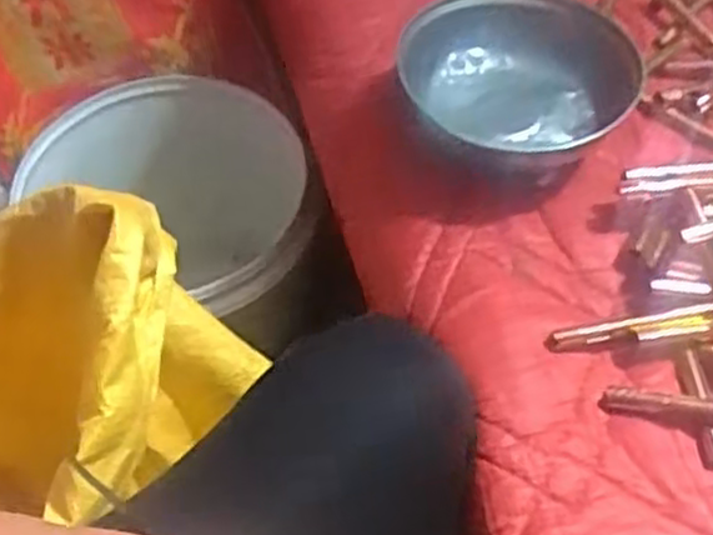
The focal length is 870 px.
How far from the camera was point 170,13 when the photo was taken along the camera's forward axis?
2.959 ft

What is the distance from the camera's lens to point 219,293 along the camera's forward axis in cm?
72.1

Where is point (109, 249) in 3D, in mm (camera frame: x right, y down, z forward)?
(-136, -10, 478)

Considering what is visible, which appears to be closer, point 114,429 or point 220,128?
point 114,429

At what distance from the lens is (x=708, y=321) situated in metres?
0.456

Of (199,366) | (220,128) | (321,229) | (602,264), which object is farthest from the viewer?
(220,128)

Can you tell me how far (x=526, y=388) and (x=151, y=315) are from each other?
0.763 ft

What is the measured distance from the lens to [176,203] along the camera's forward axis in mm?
951

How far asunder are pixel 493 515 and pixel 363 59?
0.344 metres

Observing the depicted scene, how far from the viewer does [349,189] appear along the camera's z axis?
60.6cm

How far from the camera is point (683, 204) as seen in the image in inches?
19.41

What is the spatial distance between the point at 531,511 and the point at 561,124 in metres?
0.244

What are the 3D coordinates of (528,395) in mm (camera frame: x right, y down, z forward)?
(87, 64, 443)

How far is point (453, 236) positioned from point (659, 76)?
0.611 ft

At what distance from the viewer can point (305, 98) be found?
0.641m

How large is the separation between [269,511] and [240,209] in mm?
541

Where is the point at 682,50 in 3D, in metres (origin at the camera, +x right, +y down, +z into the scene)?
(0.218, -0.145, 0.591)

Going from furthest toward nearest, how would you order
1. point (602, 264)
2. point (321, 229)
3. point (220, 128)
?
point (220, 128) → point (321, 229) → point (602, 264)

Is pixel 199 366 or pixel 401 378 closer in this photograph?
pixel 401 378

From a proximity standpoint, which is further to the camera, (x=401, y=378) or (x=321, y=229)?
(x=321, y=229)

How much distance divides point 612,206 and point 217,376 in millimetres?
272

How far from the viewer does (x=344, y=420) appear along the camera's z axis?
0.449 m

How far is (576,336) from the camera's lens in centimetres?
45.9
